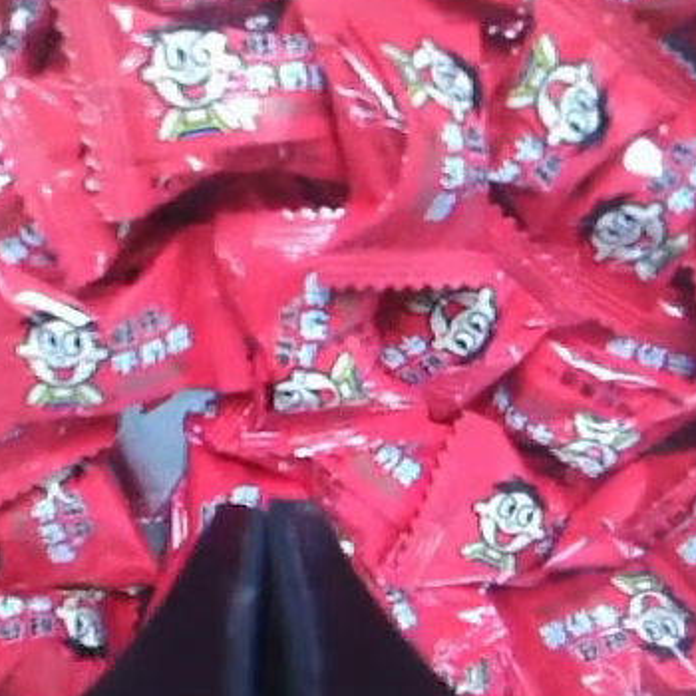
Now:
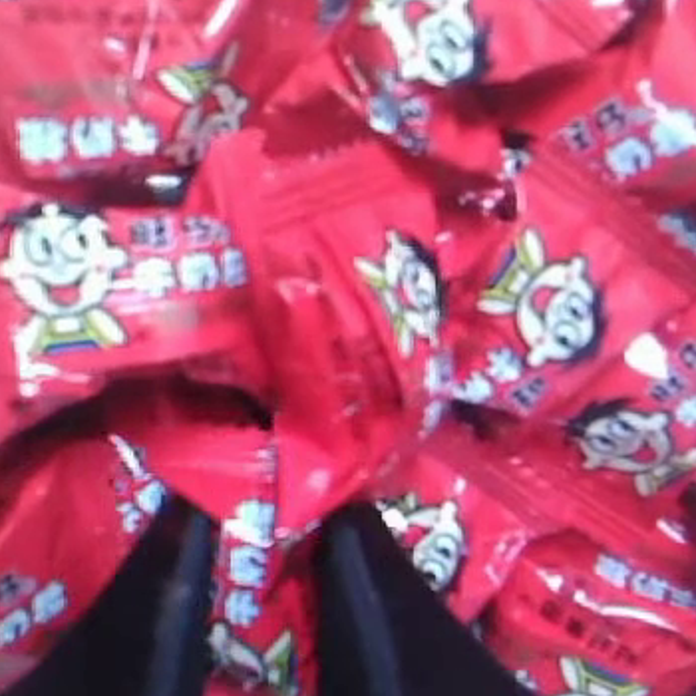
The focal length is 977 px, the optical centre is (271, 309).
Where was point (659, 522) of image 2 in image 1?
[658, 302]
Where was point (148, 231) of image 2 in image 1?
[256, 43]
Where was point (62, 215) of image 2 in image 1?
[191, 30]
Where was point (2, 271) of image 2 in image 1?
[146, 75]
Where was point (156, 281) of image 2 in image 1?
[262, 82]
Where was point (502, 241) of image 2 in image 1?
[523, 50]
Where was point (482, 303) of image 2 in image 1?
[509, 100]
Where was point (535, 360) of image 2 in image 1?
[553, 141]
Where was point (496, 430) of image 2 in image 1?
[523, 212]
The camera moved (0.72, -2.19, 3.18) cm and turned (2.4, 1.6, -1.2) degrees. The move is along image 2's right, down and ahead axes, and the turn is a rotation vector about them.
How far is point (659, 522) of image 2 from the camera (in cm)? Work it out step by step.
In image 1: (658, 302)
Lens distortion: small
Corrected for the turn = (658, 302) rotated by (-2.4, -1.6, 1.2) degrees = (627, 351)
Parallax in y = 351 - 522 = -171 px
Pixels from centre = 351 - 309 = 42 px
Depth = (focal length · move down - pixels from centre · move ahead) / parallax = (977 · (-2.19) - 42 · 3.18) / (-171) = (-2139.63 - 133.56) / (-171) = -2273.19 / (-171) = 13.3 cm
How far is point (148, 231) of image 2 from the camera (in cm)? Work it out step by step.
In image 1: (256, 43)
Lens distortion: small
Corrected for the turn = (256, 43) rotated by (-2.4, -1.6, 1.2) degrees = (234, 86)
Parallax in y = 86 - 231 = -145 px
Pixels from centre = 86 - 309 = -223 px
Depth = (focal length · move down - pixels from centre · move ahead) / parallax = (977 · (-2.19) - (-223) · 3.18) / (-145) = (-2139.63 - (-709.14)) / (-145) = -1430.49 / (-145) = 9.9 cm
